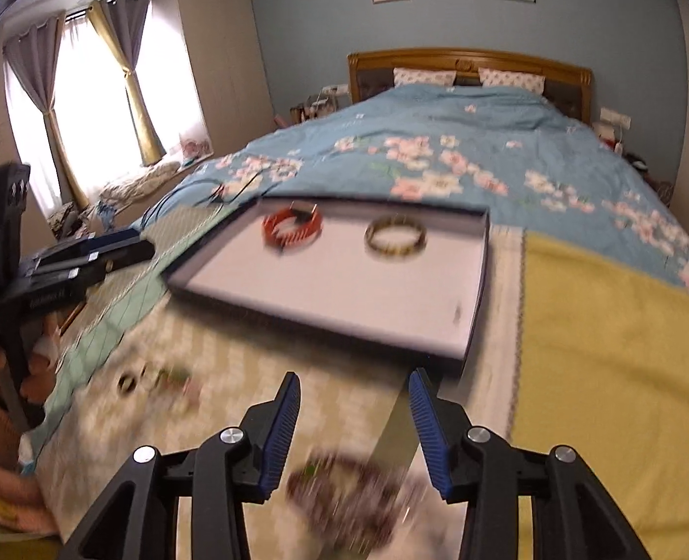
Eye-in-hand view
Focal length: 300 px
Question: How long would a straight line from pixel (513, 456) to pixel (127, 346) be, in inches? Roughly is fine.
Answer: 13 in

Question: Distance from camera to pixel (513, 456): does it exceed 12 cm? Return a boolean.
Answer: False

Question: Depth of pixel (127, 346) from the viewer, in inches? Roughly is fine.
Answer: 10 in

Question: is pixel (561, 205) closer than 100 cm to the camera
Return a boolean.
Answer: True

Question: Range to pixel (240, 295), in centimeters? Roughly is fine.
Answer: 27 cm

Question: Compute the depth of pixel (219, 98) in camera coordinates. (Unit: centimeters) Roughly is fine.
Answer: 209 cm

